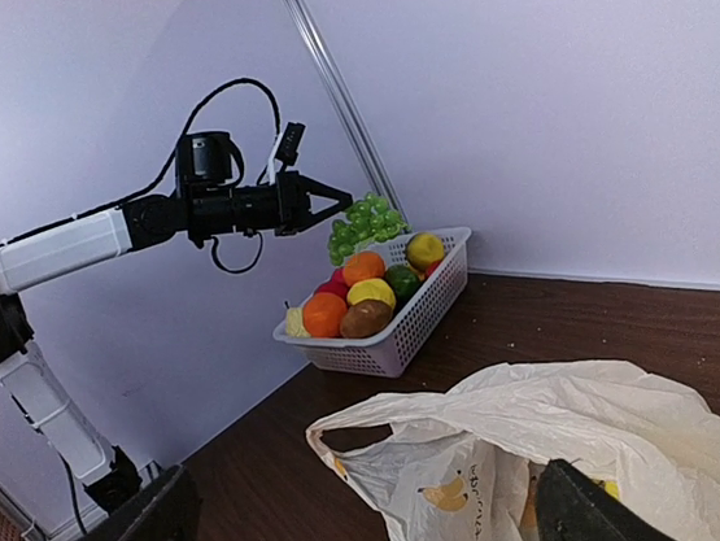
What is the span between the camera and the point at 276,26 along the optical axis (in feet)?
2.680

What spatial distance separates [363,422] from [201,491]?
0.388m

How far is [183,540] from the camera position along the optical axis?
8.3cm

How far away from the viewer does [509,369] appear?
37.4 centimetres

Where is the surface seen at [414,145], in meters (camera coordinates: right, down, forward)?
(0.109, -0.248, 0.850)

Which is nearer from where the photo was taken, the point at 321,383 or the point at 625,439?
the point at 625,439

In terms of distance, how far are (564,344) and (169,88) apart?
0.778 meters

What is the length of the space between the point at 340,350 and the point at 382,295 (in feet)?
0.353

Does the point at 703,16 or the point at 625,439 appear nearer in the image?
the point at 625,439

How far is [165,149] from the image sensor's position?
0.711 meters

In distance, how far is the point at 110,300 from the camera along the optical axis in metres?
0.669

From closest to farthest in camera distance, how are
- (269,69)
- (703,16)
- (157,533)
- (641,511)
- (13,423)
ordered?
(157,533) → (641,511) → (703,16) → (13,423) → (269,69)

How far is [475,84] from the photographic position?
0.663 metres

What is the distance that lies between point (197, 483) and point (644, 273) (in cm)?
77.9

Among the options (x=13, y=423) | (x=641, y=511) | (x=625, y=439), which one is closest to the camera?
(x=641, y=511)

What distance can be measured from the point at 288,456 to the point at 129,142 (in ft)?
1.905

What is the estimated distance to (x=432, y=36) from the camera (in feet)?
2.186

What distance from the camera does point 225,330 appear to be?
0.796 metres

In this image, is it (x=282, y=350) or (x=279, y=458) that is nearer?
(x=279, y=458)

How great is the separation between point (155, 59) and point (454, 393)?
740 millimetres

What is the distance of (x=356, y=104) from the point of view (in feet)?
2.976

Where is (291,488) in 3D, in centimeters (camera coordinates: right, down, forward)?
(-9.2, 29.4, 54.0)

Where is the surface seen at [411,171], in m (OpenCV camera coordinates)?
(0.108, -0.205, 0.897)
